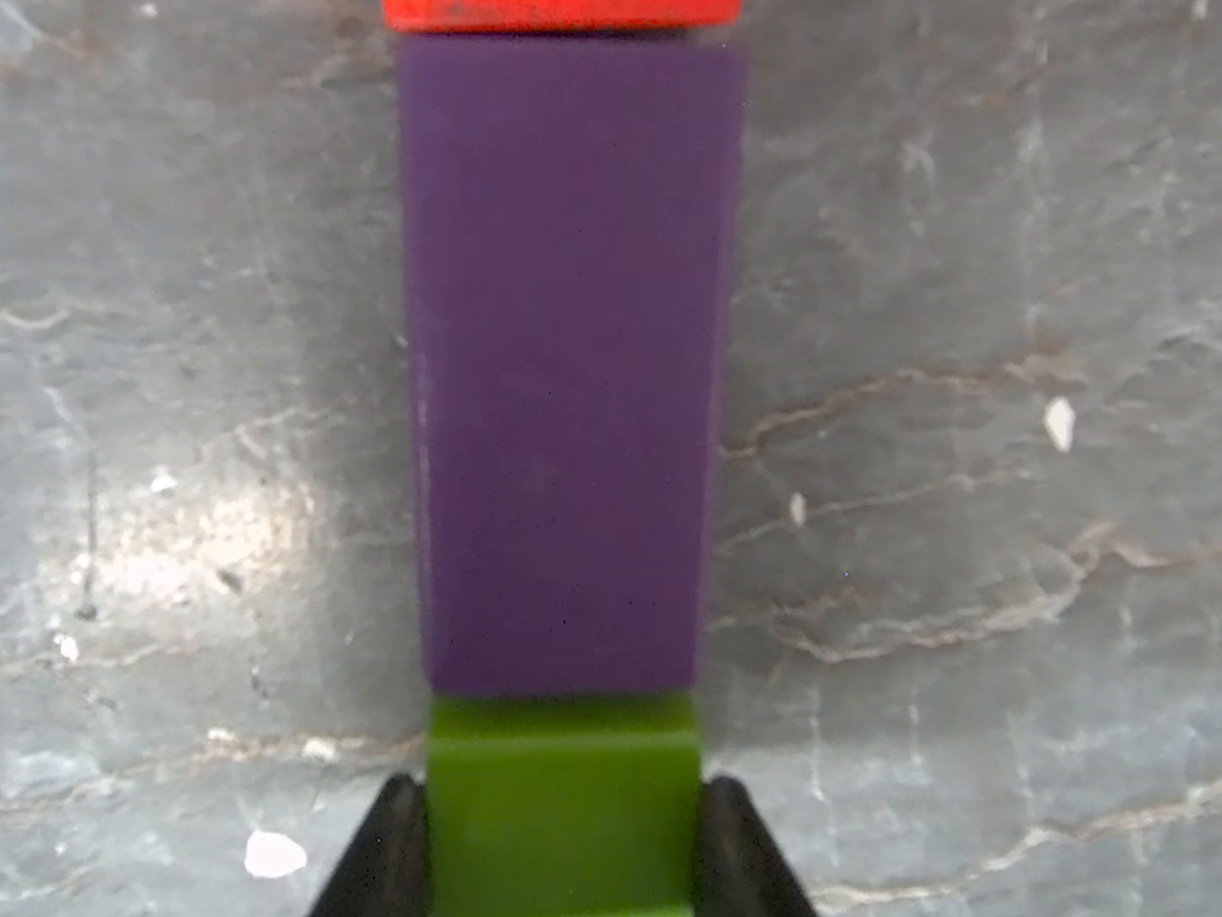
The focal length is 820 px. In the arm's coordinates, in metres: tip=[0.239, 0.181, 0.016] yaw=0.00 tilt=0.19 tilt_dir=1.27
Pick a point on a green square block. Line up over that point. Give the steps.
Green square block: pixel (559, 864)
Going straight down, the gripper lands at: (586, 812)
Gap right in the picture ≈ -0.003 m
Gap up in the picture ≈ 0.004 m
Picture right, in the arm's axes = (cos(yaw), sin(yaw)) = (cos(0.00), sin(0.00)) = (1.000, 0.000)
Picture up, in the arm's axes = (-sin(yaw), cos(yaw)) = (0.000, 1.000)
Move = gap right × picture right + gap up × picture up = -0.003 × (1.000, 0.000) + 0.004 × (0.000, 1.000) = (-0.003, 0.004) m
Goal = tip + move = (0.239, 0.181) + (-0.003, 0.004) = (0.236, 0.185) m
Length of the move = √((-0.003)² + 0.004²) = 0.005 m
Lined up before the move (within 0.02 m)? 0.005 < 0.02, so yes
